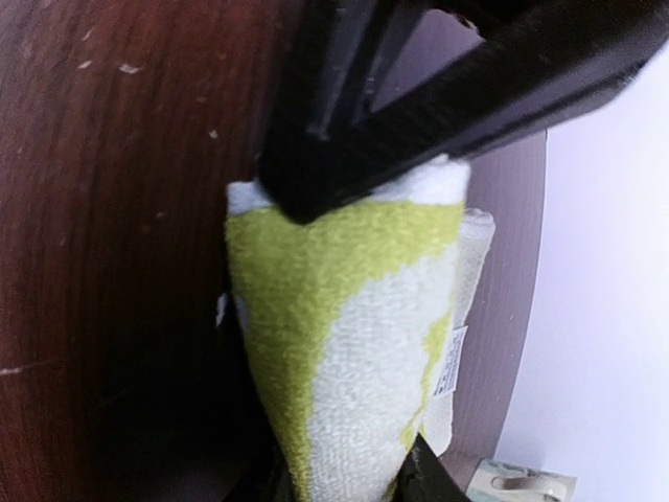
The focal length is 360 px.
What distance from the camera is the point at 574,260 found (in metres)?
0.455

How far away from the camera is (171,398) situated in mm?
73

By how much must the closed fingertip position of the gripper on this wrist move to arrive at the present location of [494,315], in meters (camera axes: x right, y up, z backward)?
(0.137, -0.005, -0.201)

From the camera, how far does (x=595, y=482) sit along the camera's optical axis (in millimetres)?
375

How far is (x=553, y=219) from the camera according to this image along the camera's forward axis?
47.9cm

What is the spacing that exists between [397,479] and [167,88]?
0.330 feet

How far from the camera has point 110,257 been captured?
60 mm

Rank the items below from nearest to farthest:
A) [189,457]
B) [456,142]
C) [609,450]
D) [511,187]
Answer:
[456,142] < [189,457] < [511,187] < [609,450]

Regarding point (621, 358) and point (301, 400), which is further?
point (621, 358)

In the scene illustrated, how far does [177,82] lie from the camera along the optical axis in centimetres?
6.6

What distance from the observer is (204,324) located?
0.260ft

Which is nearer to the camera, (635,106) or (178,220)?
(178,220)

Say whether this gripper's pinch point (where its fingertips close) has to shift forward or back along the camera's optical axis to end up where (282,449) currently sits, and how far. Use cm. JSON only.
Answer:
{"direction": "back", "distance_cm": 2.2}

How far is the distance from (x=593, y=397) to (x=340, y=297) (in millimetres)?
561

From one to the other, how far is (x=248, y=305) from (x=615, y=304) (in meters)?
0.546

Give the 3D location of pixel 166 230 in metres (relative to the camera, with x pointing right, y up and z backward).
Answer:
(-0.037, 0.004, -0.070)

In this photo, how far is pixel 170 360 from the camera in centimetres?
7.3

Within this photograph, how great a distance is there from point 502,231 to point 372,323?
0.251m

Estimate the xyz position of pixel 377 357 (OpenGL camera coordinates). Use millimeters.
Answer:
(7, -20, -63)

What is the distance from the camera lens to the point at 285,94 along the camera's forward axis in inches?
2.29

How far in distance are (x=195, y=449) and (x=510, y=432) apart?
1.877ft

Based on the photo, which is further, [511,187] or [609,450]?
[609,450]

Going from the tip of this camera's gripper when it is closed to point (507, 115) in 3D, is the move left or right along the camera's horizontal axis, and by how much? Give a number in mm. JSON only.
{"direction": "right", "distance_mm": 25}

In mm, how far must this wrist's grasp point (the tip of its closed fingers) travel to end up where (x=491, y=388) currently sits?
311

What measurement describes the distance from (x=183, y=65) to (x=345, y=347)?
69mm

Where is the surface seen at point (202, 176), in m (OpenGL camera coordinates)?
(-0.031, 0.016, -0.075)

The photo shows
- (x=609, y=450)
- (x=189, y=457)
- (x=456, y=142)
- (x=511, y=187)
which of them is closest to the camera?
(x=456, y=142)
